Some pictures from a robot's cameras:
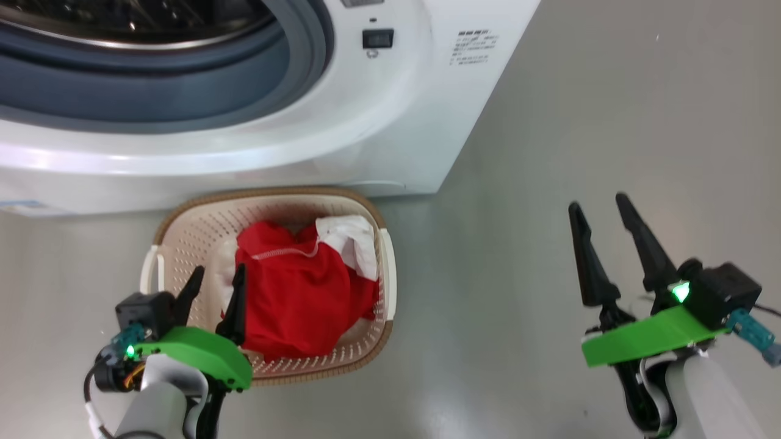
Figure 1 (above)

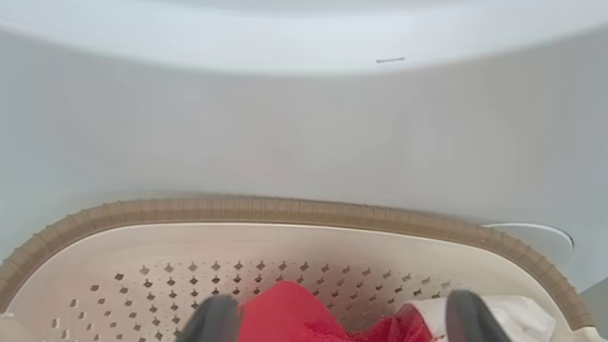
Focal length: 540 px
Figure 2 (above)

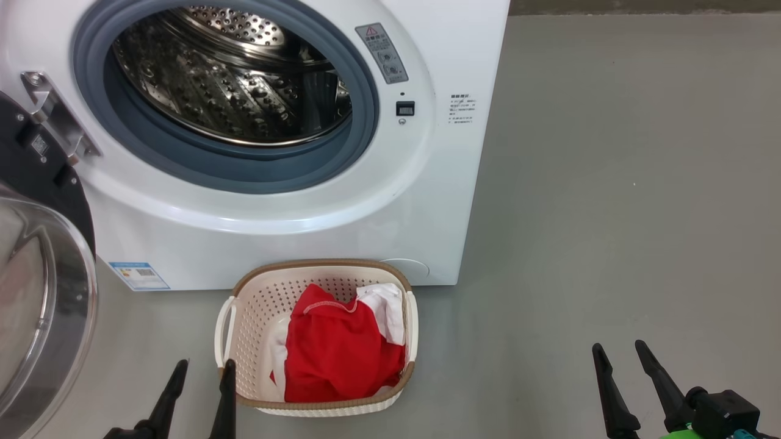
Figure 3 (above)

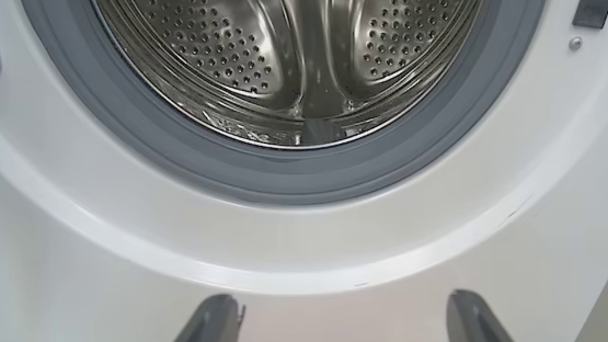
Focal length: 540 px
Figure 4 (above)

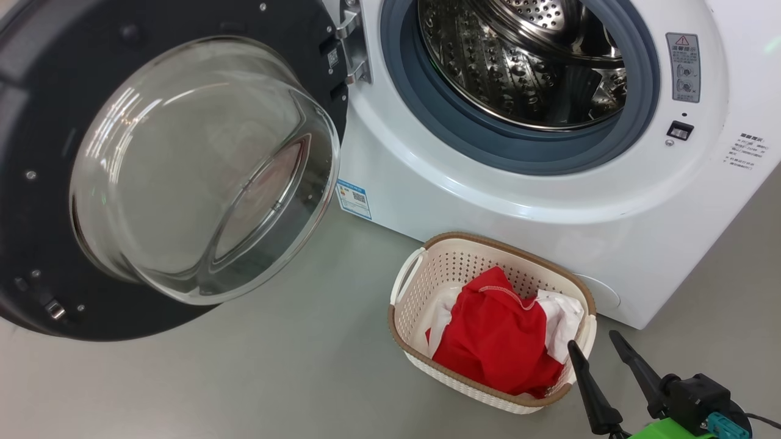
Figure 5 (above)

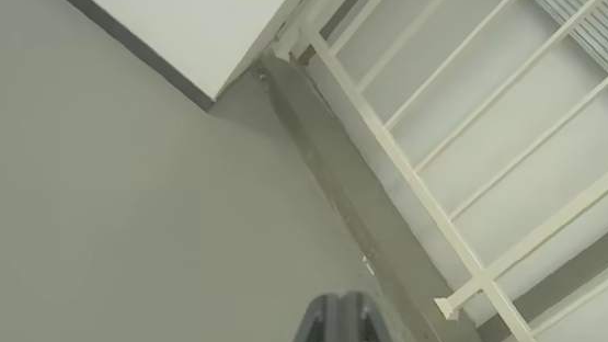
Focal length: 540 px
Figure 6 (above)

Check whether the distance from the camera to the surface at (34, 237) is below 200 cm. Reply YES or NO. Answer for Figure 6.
YES

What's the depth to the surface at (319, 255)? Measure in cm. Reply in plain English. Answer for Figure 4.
46.1 cm.

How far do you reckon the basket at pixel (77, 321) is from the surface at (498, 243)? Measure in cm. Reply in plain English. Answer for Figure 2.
roughly 22.6 cm

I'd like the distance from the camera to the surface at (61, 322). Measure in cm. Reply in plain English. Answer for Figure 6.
It's roughly 80.2 cm from the lens.

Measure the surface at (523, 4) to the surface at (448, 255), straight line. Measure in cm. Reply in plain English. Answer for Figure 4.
About 20.1 cm, straight-line.

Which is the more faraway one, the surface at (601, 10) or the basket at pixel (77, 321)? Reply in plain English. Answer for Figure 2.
It would be the basket at pixel (77, 321).

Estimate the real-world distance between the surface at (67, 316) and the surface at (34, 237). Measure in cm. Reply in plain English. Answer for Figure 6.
14.7 cm

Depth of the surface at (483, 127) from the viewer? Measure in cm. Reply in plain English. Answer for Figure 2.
Looks like 22.4 cm.

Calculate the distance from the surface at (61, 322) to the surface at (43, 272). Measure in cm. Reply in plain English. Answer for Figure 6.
Somewhere around 9.1 cm.

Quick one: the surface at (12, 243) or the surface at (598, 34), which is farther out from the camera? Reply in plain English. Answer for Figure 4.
The surface at (12, 243) is further.

